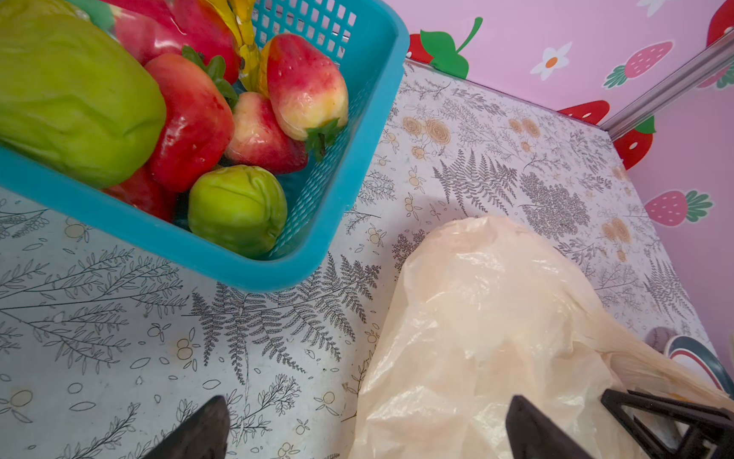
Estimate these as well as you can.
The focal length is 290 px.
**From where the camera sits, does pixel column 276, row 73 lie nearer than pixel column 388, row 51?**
Yes.

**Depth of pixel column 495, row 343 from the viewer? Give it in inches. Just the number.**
10.6

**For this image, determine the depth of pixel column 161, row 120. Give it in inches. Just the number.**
6.0

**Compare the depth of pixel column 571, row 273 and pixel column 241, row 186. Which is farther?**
pixel column 571, row 273

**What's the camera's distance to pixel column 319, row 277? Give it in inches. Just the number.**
9.8

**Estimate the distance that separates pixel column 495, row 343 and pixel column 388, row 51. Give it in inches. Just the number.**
10.5

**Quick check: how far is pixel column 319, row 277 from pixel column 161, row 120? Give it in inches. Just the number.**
5.9

